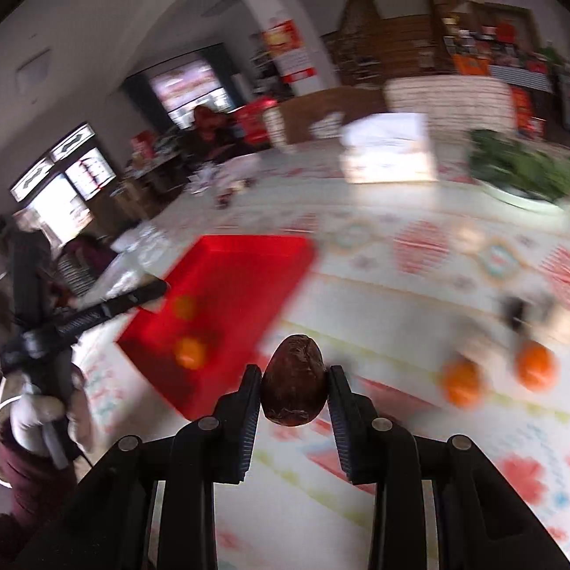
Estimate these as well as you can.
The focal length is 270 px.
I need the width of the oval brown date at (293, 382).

Around 2.8 cm.

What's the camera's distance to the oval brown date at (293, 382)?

Around 10.8 cm.

